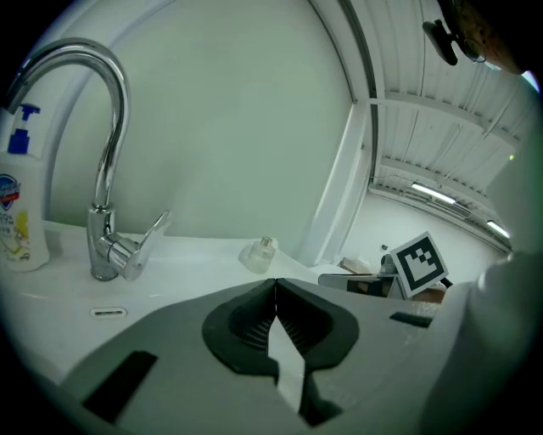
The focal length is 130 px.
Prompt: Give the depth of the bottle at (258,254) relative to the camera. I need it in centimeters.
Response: 33.7 cm

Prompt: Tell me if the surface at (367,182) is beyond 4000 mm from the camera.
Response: Nope

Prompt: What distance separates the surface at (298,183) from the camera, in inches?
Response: 30.9 in

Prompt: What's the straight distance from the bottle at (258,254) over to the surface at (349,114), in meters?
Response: 1.818 m

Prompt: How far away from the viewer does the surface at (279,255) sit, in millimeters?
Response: 499 mm

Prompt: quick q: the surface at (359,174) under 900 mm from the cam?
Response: Nope

